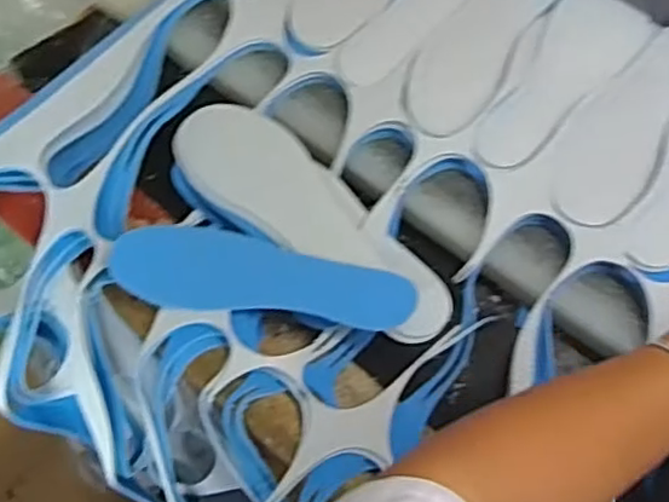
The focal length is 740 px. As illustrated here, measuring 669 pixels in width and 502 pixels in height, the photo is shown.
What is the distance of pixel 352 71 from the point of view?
0.710 meters

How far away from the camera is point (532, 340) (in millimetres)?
555

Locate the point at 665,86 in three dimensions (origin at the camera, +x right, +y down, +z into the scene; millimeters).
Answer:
(293, -143, 653)

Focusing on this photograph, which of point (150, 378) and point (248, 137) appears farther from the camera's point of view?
point (248, 137)

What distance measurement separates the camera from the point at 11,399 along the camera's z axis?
643 mm

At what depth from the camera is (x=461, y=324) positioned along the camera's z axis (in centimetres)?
61.0

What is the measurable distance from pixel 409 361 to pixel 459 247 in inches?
4.41

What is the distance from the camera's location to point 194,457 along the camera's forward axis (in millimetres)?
667

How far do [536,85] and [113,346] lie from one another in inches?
17.26

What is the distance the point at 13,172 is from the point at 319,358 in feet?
1.089

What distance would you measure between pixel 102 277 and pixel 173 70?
27.3 cm

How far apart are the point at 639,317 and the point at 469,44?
30.4cm

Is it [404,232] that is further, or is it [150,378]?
[404,232]

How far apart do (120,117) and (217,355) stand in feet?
0.964

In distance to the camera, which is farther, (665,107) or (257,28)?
(257,28)

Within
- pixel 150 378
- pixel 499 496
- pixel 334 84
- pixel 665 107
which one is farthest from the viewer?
pixel 334 84

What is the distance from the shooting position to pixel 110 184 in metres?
0.669

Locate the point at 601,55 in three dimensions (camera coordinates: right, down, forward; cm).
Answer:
(24.5, -17.7, 68.2)

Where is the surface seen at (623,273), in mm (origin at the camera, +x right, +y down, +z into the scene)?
(230, 19, 575)

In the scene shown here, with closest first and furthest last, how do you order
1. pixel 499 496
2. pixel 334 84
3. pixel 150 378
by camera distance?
pixel 499 496
pixel 150 378
pixel 334 84

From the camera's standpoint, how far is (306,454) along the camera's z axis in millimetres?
515

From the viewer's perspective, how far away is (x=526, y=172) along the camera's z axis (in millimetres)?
628

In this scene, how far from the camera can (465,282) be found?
0.612 meters
